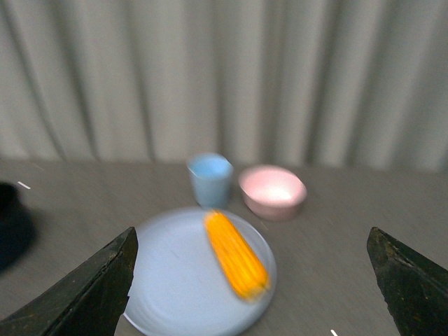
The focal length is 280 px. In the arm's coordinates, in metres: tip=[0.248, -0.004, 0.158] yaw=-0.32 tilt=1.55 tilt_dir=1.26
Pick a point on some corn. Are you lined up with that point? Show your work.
Corn: at (246, 274)
Spot straight below the gripper: below the picture
Offset right in the picture ≈ 0.018 m
Offset up in the picture ≈ 0.164 m
Picture right, in the arm's axes = (cos(yaw), sin(yaw)) = (cos(-0.32), sin(-0.32)) = (0.949, -0.315)
Picture up, in the arm's axes = (-sin(yaw), cos(yaw)) = (0.315, 0.949)
Move = offset right * picture right + offset up * picture up = 0.018 * (0.949, -0.315) + 0.164 * (0.315, 0.949) = (0.069, 0.150) m
New position = tip + move = (0.248, -0.004) + (0.069, 0.150) = (0.317, 0.146) m
Length of the move = sqrt(0.069^2 + 0.150^2) = 0.165 m
Lined up (within 0.02 m)? 0.165 >= 0.02, so no
